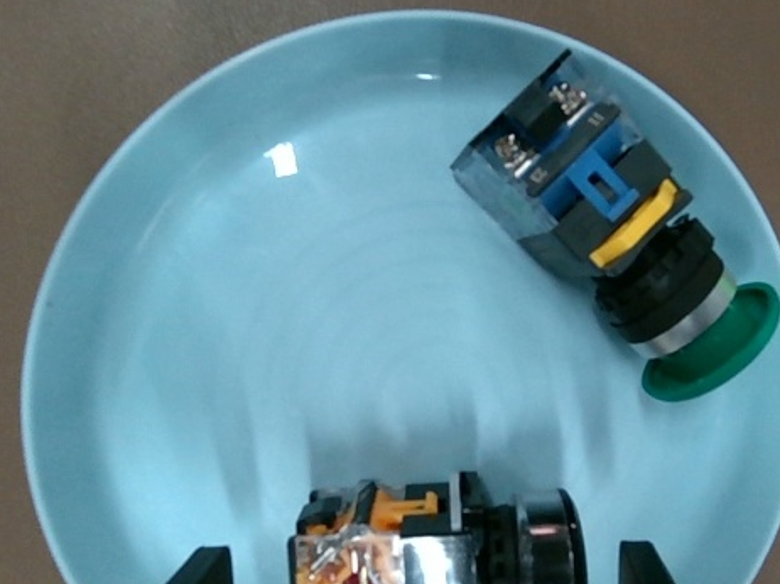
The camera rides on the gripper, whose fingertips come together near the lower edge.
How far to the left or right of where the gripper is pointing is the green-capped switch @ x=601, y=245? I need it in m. Right 0.038m.
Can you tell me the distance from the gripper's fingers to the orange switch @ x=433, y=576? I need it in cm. 1.8cm.
